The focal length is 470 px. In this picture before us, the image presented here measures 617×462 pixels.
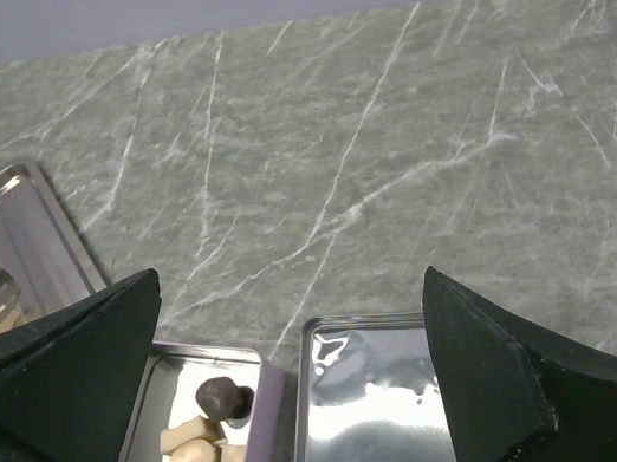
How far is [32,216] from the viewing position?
1.665ft

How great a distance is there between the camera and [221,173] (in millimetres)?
464

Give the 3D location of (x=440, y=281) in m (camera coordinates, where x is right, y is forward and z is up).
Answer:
(0.037, 0.130, -0.014)

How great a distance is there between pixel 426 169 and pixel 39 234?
0.403 meters

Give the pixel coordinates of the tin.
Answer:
(267, 415)

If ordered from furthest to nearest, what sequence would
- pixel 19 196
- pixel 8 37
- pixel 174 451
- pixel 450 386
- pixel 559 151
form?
pixel 8 37 > pixel 19 196 > pixel 559 151 > pixel 174 451 > pixel 450 386

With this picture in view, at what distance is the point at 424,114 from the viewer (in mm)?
432

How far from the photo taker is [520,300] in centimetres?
32.8

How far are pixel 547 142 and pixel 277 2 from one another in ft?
1.138

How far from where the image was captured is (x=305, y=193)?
424 mm

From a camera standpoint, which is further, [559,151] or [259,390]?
[559,151]

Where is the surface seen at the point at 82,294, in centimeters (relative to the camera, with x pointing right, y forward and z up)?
(-21.3, 43.5, -6.0)

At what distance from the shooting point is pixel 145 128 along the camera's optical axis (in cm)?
53.2

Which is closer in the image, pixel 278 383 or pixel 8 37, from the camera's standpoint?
pixel 278 383

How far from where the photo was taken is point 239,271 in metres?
0.402

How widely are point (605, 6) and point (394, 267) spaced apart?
13.08 inches

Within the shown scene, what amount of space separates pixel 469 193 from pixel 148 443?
318mm

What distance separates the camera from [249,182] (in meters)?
0.448
